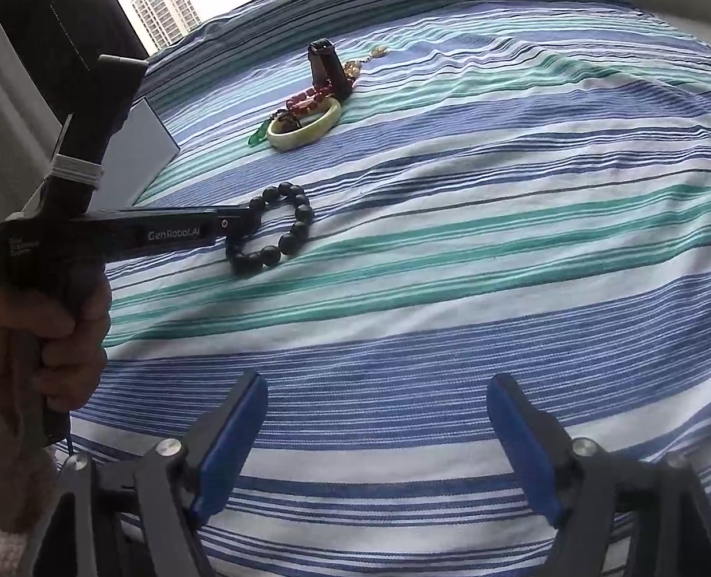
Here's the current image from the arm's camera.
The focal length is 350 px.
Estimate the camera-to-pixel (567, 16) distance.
34.7 cm
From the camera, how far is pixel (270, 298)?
20.4 cm
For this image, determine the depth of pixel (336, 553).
11.3 cm
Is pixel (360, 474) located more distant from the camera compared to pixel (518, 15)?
no
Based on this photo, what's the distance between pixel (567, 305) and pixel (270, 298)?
16.0 cm
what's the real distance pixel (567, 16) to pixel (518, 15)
8.3 cm
